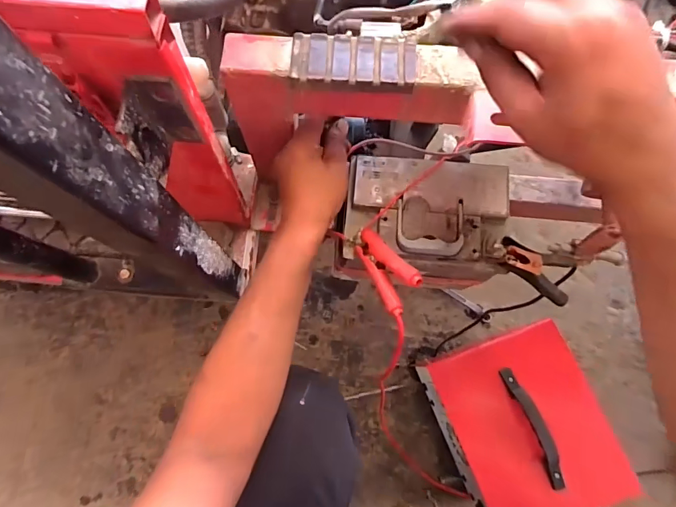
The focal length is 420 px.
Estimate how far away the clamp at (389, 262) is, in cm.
42.5
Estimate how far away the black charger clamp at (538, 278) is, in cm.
45.2
